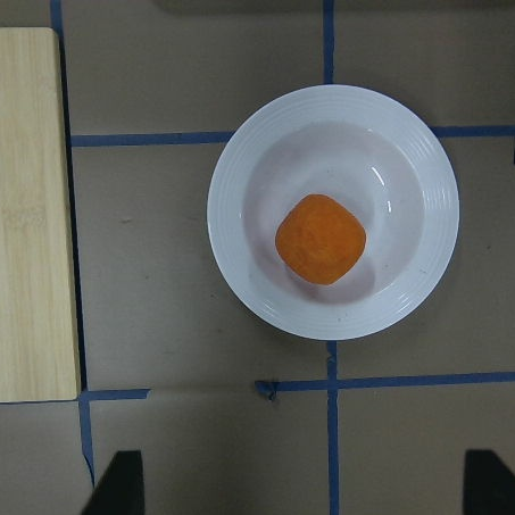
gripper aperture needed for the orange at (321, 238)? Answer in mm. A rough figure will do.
Around 70 millimetres across.
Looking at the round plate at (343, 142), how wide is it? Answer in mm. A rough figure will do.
Somewhere near 223 millimetres.
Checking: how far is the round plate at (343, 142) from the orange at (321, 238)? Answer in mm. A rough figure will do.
I'd say 100 millimetres.
